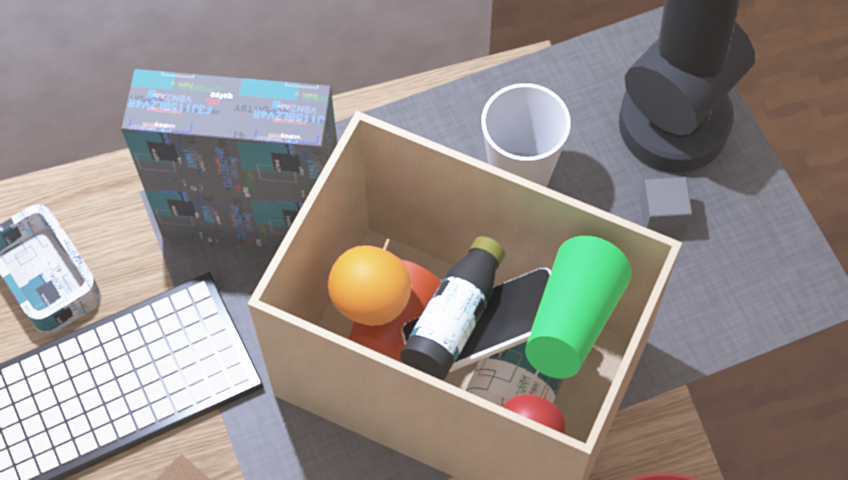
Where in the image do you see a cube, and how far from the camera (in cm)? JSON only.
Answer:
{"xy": [666, 205], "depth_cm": 144.0}

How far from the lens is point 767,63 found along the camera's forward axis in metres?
2.269

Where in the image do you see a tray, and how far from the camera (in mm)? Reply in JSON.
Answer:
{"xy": [45, 270], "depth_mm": 1455}

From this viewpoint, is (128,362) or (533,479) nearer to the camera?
(533,479)

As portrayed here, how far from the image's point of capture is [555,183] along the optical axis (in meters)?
1.497

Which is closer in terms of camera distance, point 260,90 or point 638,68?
point 260,90

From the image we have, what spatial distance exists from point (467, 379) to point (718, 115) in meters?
0.373

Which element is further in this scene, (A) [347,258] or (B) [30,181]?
(B) [30,181]

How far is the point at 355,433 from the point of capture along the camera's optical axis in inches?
54.48

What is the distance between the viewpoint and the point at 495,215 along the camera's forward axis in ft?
4.331

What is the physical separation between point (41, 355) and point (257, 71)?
565 mm

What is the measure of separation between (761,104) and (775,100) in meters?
0.023

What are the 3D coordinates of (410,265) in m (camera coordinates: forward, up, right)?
(1.337, -0.023, -0.012)

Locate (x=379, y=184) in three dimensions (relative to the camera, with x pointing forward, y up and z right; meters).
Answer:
(1.372, 0.051, -0.041)

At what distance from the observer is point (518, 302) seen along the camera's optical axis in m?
1.281

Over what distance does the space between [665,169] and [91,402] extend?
0.608 metres

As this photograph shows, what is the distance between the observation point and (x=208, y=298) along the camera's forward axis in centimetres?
142.9

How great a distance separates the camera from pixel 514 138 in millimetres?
1488

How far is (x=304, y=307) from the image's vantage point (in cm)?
135.3
